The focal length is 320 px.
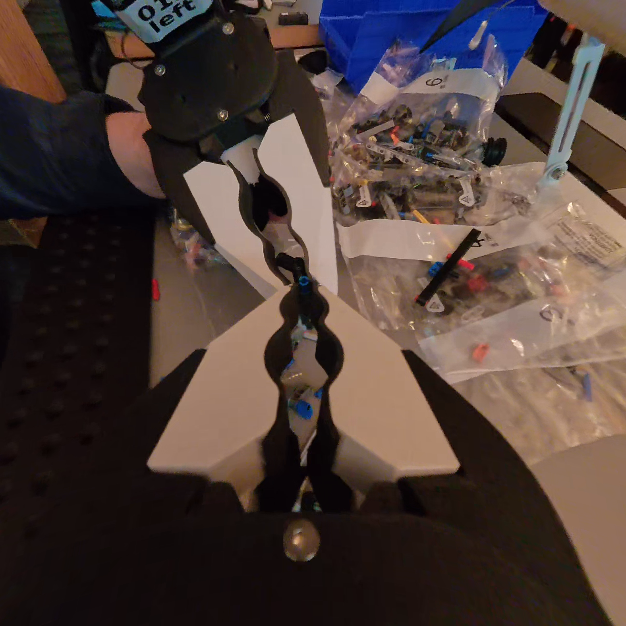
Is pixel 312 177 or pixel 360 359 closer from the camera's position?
pixel 360 359

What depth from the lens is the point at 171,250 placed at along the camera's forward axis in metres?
0.32

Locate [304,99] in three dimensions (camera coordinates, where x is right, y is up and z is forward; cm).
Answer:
(-0.4, 10.4, 15.9)

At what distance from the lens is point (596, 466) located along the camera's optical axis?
0.705ft

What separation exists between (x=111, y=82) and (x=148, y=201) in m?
0.38

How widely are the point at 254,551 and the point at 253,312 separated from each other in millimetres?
74

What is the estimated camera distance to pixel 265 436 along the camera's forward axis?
0.225 feet

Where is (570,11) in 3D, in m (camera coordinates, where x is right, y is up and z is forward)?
(0.203, 0.237, 0.262)

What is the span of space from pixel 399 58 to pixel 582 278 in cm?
39.4

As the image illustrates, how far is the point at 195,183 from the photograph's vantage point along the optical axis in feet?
0.54

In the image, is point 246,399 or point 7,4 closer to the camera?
point 246,399

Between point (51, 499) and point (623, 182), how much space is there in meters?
0.63

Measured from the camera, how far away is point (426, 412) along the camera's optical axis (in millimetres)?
75

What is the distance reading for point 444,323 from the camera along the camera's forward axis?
0.27 m

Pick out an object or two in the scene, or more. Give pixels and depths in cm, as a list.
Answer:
- black connector [292,262]: 16.6 cm
- blue pin [304,284]: 13.4 cm

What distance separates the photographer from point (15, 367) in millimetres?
219

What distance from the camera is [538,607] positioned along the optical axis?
4.3 cm

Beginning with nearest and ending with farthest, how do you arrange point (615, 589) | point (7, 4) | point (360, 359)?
point (360, 359), point (615, 589), point (7, 4)
